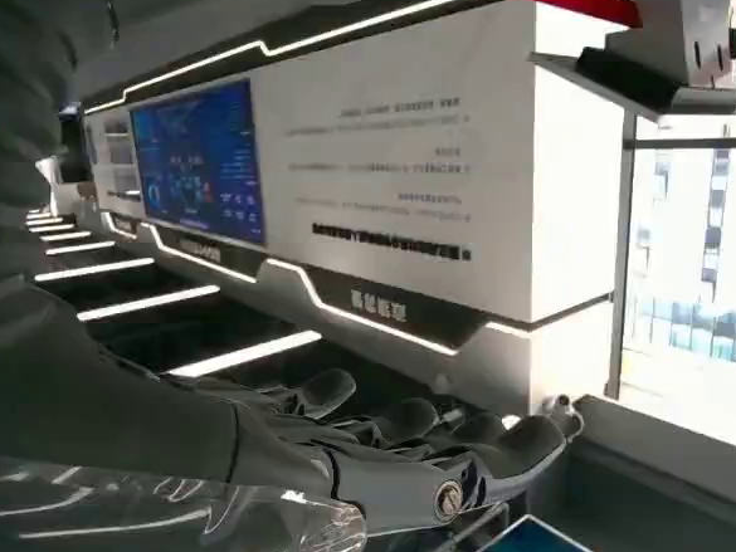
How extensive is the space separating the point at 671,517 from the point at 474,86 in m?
2.629

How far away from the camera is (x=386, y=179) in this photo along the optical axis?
360.2cm

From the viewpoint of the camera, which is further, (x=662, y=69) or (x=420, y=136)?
(x=420, y=136)

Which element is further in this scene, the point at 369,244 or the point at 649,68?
the point at 369,244

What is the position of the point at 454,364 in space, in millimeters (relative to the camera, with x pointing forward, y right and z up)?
(3423, 556, -561)

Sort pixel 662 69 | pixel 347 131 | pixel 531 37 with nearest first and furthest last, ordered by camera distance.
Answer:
1. pixel 662 69
2. pixel 531 37
3. pixel 347 131

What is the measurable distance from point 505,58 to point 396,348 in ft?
6.590

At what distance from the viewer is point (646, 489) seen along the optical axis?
116.17 inches

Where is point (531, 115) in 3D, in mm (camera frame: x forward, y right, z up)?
(2739, 839, 825)

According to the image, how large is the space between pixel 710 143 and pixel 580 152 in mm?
779

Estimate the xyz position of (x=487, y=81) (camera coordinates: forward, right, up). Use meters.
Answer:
(2.904, 0.647, 1.051)

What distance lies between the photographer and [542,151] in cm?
279.6

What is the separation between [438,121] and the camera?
3189 mm

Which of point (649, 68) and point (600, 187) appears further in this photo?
point (600, 187)

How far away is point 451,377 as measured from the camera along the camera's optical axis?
3.466m

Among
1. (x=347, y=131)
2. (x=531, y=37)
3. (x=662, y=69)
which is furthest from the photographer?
(x=347, y=131)

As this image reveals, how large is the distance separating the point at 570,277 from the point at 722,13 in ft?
7.185

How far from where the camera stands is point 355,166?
3.819 m

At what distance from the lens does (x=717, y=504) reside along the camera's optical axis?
106.00 inches

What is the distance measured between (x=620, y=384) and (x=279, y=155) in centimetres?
315.0

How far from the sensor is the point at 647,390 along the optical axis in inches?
138.18

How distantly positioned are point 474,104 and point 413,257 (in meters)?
1.034

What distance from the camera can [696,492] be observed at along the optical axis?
2.802 meters
